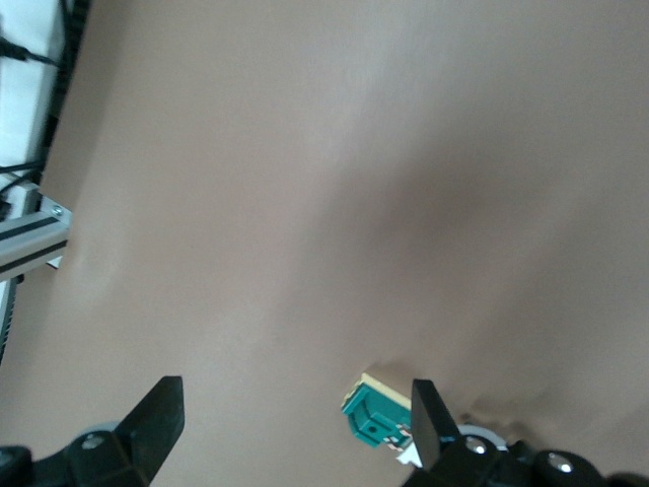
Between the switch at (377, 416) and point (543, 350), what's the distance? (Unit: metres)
Best guess: 0.175 metres.
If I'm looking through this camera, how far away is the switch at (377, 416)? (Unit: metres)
Roughly 0.390 metres from the viewpoint.
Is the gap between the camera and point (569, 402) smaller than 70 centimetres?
Yep.
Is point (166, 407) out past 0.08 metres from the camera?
Yep.
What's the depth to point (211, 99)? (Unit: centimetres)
36.0 centimetres, roughly.
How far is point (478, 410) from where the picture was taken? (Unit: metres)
Estimated at 0.417 metres.
